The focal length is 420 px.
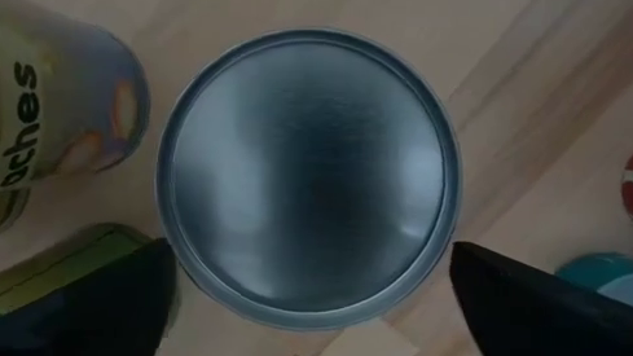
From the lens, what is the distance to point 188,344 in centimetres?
24.8

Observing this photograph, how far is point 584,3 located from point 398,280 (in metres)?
0.202

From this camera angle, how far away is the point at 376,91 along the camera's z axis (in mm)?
103

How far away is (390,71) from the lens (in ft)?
0.336

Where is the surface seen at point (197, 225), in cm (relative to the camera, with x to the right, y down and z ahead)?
(-2.9, 1.2, 9.9)

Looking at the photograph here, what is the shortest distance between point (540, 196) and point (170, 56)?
204mm

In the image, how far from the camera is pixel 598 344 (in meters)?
0.068

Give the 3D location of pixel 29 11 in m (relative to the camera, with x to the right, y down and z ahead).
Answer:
(-0.083, -0.048, 0.116)

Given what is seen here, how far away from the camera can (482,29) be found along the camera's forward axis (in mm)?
183

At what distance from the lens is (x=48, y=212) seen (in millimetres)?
190

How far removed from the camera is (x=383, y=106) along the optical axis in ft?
0.340

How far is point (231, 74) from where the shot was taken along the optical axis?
0.102 m

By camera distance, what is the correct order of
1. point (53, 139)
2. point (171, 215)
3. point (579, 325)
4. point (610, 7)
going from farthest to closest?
point (610, 7), point (53, 139), point (171, 215), point (579, 325)

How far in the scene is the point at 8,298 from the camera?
4.56 inches

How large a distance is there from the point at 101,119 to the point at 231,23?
70mm

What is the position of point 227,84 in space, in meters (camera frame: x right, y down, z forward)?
(-0.022, -0.023, 0.102)

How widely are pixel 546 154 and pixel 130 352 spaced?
0.228 meters

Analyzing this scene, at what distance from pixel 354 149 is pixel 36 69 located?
87mm

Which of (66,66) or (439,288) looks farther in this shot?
(439,288)

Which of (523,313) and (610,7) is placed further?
(610,7)

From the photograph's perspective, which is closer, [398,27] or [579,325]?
[579,325]

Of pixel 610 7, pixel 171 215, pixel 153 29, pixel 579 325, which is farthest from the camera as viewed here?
pixel 610 7

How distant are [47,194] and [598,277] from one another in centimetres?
27.5
